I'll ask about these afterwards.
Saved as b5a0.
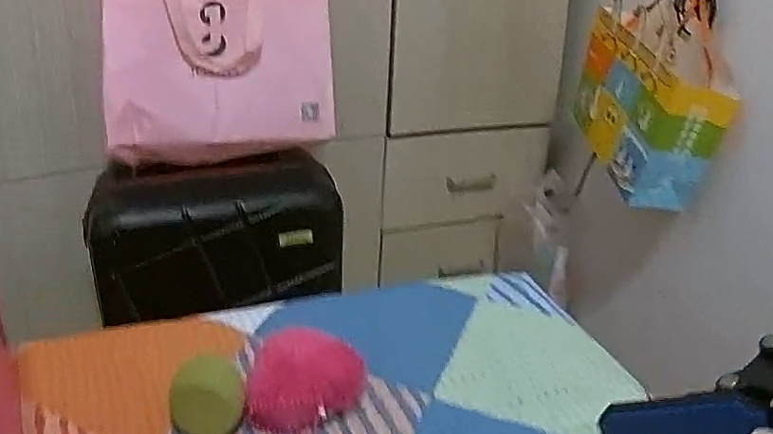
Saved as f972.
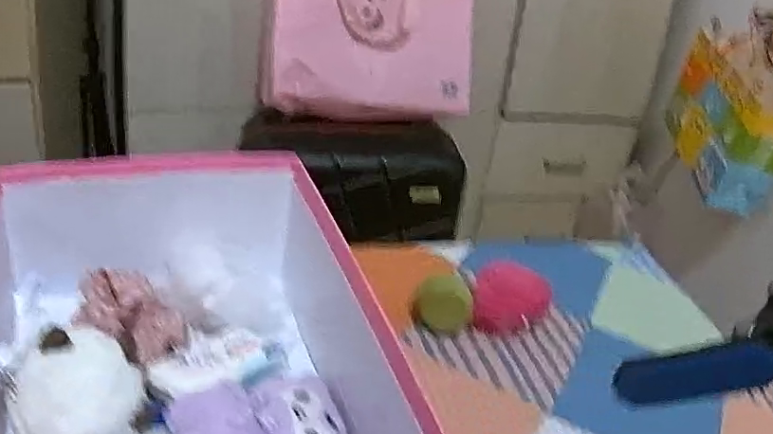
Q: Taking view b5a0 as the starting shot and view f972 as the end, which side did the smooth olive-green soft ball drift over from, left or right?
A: Left.
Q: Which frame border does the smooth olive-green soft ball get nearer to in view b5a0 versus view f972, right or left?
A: Left.
